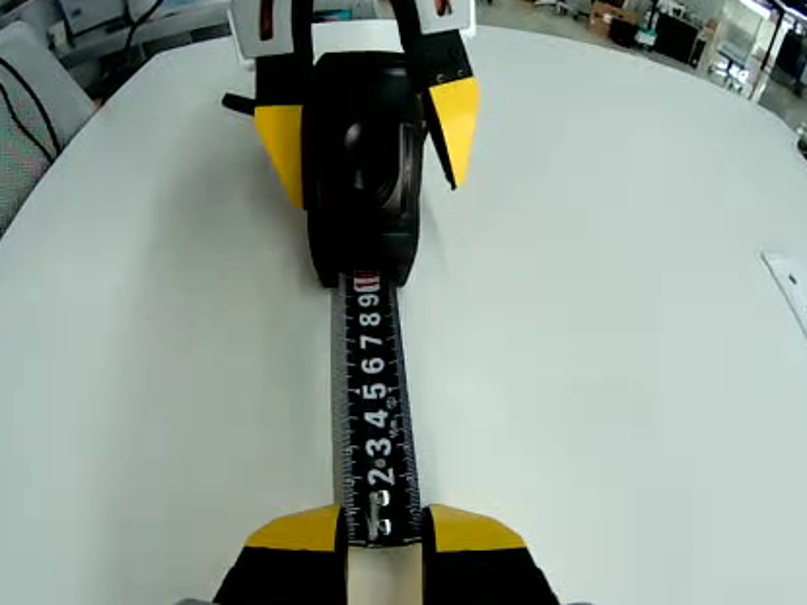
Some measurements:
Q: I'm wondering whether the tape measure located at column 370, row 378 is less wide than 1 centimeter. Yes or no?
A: no
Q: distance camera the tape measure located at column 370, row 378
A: 14.0 centimeters
